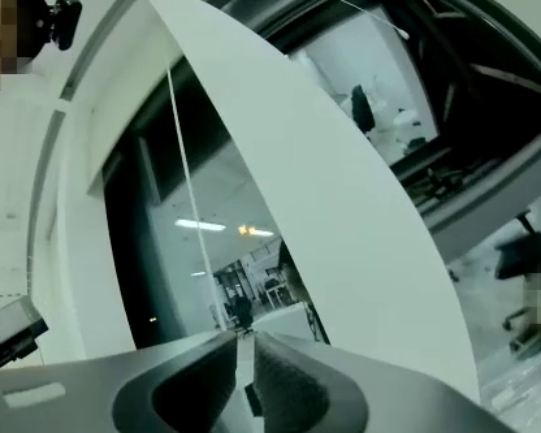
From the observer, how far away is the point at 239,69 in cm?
18.6

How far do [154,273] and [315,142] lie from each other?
1023mm

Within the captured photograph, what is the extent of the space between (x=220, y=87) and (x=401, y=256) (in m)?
0.229

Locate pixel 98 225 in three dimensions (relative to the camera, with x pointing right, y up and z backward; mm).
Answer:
(-734, -23, -658)

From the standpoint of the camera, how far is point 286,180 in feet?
0.486

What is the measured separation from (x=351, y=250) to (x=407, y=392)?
85 mm

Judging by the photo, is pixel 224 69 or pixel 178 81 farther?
pixel 178 81

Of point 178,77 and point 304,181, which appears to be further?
point 178,77

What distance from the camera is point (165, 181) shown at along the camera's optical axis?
1107 millimetres

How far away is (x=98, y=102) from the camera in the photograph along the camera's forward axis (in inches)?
34.03

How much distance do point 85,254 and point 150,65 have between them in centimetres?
78.0

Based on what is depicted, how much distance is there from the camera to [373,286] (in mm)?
112

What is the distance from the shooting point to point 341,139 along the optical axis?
13.4 cm

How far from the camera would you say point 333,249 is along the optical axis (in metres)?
0.127

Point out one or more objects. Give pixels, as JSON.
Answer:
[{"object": "chain", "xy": [191, 195]}]

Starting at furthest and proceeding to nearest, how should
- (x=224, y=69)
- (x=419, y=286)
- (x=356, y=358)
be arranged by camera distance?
(x=224, y=69), (x=419, y=286), (x=356, y=358)

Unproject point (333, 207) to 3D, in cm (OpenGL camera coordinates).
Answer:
(4.3, 0.7, -13.2)

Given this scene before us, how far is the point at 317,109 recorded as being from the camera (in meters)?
0.144
